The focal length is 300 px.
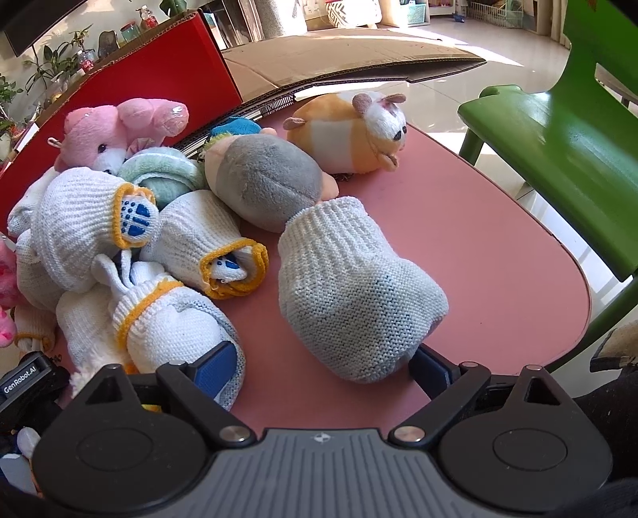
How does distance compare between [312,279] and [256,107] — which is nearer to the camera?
[312,279]

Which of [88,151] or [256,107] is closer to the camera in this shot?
[88,151]

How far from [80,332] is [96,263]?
6.1 cm

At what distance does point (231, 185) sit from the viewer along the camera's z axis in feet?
0.563

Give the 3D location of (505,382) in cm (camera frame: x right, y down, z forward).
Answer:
(5.8, 3.3, 7.7)

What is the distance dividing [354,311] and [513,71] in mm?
1376

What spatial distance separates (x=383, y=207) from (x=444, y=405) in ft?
0.547

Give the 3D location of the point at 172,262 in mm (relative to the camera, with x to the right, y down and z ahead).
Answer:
(-94, -9, 171)

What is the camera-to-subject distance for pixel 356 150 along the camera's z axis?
0.639ft

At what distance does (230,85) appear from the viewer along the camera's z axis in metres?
0.236

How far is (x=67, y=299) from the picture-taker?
0.161 meters

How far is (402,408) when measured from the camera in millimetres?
140

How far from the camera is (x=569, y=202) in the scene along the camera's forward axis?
0.174 m

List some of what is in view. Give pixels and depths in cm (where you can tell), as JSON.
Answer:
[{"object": "grey plush", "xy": [267, 179], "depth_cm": 16.2}, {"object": "green chair", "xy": [558, 132]}, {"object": "red box", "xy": [159, 64], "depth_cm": 17.9}, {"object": "pink bear", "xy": [104, 135], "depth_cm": 14.9}, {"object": "orange hamster plush", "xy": [351, 132], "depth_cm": 18.7}]

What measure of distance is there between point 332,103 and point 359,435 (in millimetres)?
209

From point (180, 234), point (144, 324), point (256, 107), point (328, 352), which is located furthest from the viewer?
point (256, 107)

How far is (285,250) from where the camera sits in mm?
131

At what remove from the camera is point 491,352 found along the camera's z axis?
0.142 meters
